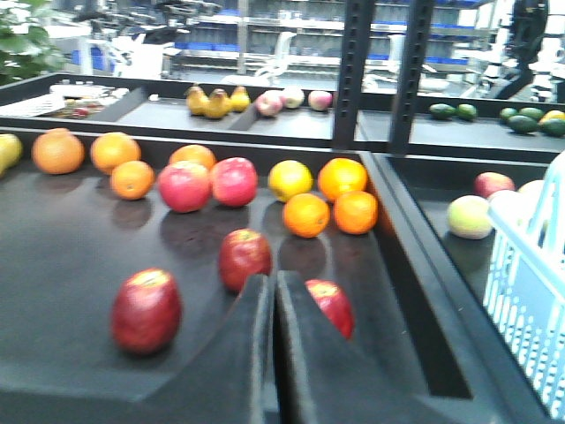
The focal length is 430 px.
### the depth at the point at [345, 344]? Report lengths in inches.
About 3.4 in from the camera.

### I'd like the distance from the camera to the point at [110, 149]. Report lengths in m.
Around 0.906 m.

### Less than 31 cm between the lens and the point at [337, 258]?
No

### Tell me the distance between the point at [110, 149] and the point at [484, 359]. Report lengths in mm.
771 mm or so.

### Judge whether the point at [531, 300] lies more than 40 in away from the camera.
No

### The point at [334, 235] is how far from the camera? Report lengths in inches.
Roughly 29.4 in.

